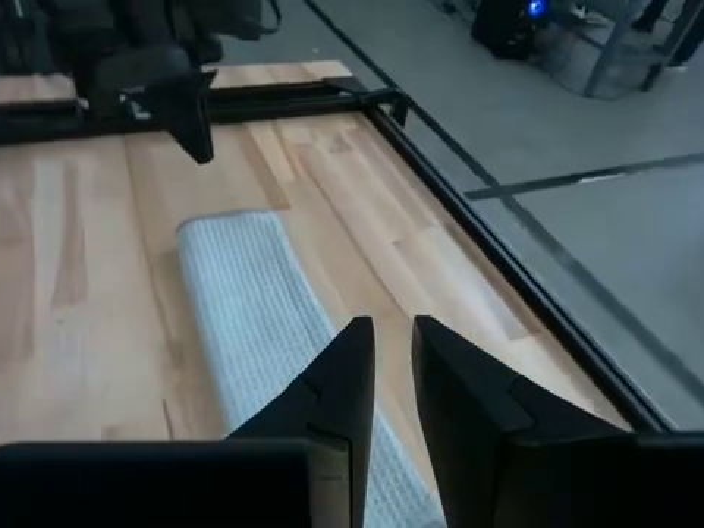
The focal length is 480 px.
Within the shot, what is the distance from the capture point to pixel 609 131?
9.369 feet

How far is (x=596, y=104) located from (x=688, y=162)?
688mm

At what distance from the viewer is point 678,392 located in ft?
5.00

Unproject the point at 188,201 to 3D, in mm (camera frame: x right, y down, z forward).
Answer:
(-186, -71, 546)

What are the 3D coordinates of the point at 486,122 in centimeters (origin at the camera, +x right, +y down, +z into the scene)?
(76.7, -80.9, 272.5)

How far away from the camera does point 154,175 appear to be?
57.3 centimetres

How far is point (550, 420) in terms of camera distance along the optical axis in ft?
0.20

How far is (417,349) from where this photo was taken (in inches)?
3.96

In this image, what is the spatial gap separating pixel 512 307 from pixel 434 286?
3.25 inches

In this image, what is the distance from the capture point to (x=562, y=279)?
1841 millimetres

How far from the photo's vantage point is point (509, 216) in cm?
209.3

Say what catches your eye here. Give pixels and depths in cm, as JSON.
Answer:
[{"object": "towel", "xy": [257, 323], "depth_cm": 43.1}]

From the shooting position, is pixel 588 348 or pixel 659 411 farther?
pixel 588 348

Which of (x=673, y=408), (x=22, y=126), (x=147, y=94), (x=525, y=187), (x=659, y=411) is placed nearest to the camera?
(x=147, y=94)

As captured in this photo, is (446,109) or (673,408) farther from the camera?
(446,109)

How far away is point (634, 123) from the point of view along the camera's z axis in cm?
296.6

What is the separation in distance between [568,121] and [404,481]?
3.02 metres

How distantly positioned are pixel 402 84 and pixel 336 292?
272.8 centimetres
